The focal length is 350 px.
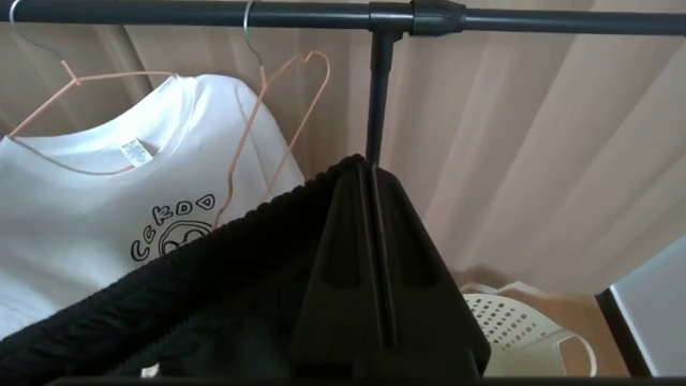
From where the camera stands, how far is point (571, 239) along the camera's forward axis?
1.087 meters

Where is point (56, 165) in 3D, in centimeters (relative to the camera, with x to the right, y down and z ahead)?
(-35.1, -3.5, 42.4)

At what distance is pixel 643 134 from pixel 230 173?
0.864 metres

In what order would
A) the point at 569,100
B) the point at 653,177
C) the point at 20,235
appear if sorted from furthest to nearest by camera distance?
1. the point at 653,177
2. the point at 569,100
3. the point at 20,235

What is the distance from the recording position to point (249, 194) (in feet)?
2.300

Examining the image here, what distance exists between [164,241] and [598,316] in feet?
5.129

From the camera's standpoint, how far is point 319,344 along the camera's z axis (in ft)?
0.235

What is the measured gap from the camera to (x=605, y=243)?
1.095m

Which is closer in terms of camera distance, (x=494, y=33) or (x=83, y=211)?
(x=83, y=211)

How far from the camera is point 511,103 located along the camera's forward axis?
0.712m

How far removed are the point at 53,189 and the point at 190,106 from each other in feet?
0.666

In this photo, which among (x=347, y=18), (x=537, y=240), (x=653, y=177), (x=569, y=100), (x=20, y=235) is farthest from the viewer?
(x=537, y=240)

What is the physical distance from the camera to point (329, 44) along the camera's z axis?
625 mm

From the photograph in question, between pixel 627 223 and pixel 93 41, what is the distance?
4.492 ft

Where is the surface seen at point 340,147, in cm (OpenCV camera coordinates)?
(-0.7, -10.6, 80.0)

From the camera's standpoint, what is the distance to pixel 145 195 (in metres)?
0.546

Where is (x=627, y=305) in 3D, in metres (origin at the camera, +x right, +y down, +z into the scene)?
(1.011, 0.395, 1.246)

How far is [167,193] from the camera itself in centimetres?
57.6

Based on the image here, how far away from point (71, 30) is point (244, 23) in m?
0.494

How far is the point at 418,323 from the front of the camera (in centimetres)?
7.8

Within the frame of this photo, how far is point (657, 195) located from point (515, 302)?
0.465m

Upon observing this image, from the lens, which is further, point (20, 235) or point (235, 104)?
point (235, 104)

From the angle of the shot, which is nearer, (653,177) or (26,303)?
(26,303)
